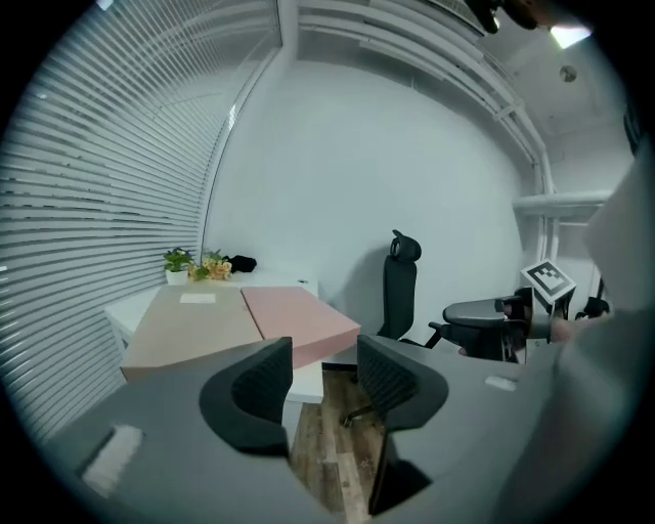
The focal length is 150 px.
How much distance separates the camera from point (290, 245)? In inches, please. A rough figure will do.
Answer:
38 in
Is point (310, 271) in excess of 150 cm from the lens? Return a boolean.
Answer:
False
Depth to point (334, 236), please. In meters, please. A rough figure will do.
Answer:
1.00 m
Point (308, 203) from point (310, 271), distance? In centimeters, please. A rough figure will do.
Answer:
45 cm
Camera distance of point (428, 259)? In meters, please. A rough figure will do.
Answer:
1.08 m
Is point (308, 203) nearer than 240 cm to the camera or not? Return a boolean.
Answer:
True
